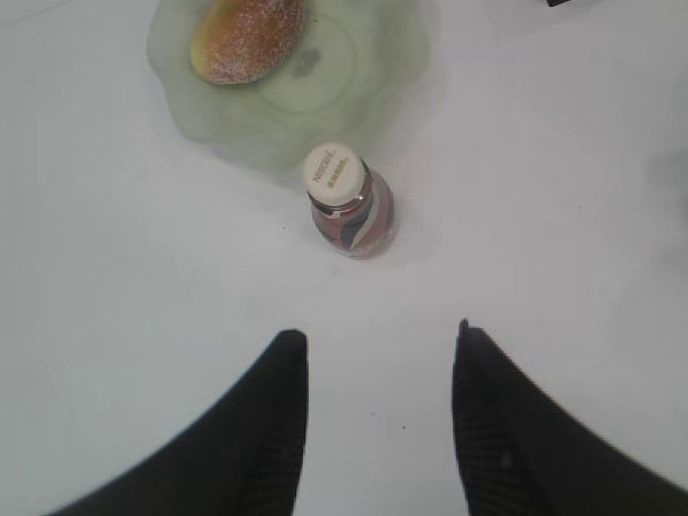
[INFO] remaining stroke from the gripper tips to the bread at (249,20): 35.2 centimeters
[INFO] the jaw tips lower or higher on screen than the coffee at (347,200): Lower
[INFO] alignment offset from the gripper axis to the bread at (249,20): 9.4 centimeters to the left, then 6.0 centimeters up
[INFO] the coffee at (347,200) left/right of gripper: Left
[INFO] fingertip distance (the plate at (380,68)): 38.4 centimeters
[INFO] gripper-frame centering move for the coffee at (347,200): 1.5 centimeters to the left, then 2.5 centimeters down
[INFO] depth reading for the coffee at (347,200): 30.1 centimeters
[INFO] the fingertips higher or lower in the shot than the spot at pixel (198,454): Higher
